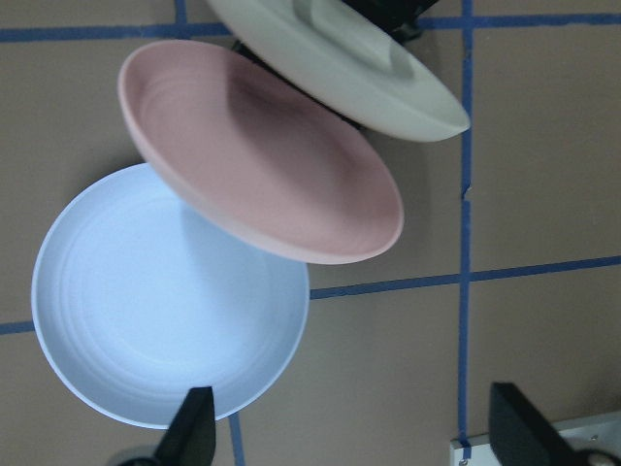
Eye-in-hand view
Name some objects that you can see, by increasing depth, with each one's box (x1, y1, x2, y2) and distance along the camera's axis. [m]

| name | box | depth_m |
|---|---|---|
| pink plate | [118, 41, 404, 264] | 0.298 |
| light blue plate | [32, 164, 309, 428] | 0.375 |

